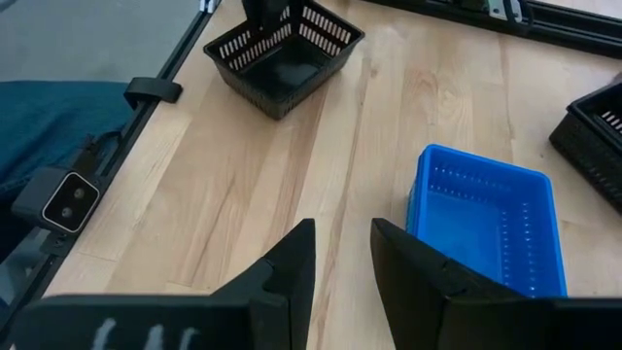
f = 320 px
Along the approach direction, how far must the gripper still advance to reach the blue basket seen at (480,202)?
Something like 19 cm.
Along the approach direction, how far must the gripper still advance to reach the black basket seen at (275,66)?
Something like 33 cm.
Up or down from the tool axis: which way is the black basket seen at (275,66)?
Shift up.
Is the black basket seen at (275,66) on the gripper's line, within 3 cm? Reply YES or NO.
NO
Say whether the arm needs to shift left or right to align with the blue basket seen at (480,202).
For the blue basket seen at (480,202), it's right.
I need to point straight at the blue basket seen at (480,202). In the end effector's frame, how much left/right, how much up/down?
Go 16 cm right and 8 cm down.
